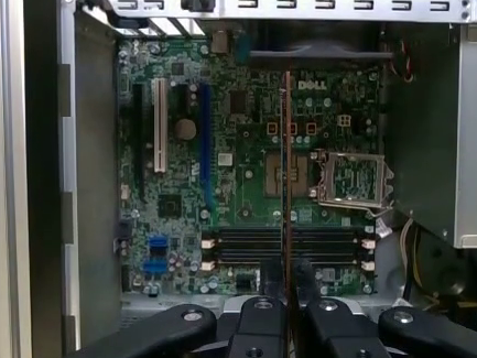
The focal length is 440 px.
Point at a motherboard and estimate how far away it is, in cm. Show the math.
Pixel: (202, 123)
Edges: (119, 167), (386, 168)
Span in the image = sqrt((386 - 119)^2 + (168 - 167)^2) = 267 px
Actual span: about 24.4 cm
Depth = focal length * actual span / span in the image = 440 * 24.4 / 267 = 40.2 cm
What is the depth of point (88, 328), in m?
0.340
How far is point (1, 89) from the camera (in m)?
0.416
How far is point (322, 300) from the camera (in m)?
0.123
